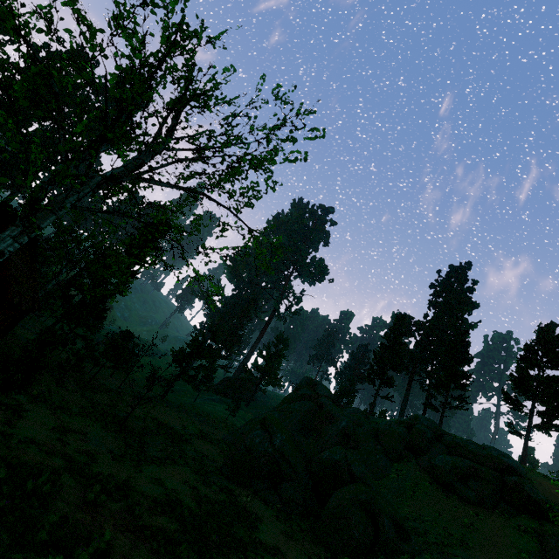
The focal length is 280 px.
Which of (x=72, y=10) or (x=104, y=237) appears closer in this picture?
(x=72, y=10)

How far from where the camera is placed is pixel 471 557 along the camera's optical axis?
17.3 m

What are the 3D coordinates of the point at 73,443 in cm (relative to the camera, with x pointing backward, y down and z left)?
(-1436, 841, 1057)

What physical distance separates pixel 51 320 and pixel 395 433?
63.0 metres

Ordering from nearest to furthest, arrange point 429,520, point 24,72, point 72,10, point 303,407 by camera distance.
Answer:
point 72,10
point 429,520
point 303,407
point 24,72

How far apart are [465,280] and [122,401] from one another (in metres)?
66.7

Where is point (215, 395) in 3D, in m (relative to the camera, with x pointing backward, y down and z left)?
(-61.41, 25.43, 14.10)

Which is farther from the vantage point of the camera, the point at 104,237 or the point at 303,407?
the point at 303,407

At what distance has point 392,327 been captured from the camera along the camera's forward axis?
43750 mm

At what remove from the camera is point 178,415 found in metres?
31.5

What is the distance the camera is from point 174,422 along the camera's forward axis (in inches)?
1126

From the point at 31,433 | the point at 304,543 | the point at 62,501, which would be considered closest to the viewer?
the point at 62,501

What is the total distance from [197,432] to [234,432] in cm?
481

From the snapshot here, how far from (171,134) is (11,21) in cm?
500

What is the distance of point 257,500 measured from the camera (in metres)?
18.3

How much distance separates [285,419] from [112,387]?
2145cm

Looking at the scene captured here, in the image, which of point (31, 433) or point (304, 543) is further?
point (304, 543)

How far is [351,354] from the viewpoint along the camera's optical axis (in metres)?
72.4

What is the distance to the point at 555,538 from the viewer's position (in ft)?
59.0

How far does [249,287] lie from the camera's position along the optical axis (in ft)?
241

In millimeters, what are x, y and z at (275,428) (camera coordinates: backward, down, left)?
(-21969, 11705, 309)

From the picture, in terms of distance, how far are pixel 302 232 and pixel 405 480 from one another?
61.9 m

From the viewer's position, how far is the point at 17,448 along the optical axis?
9.98 metres
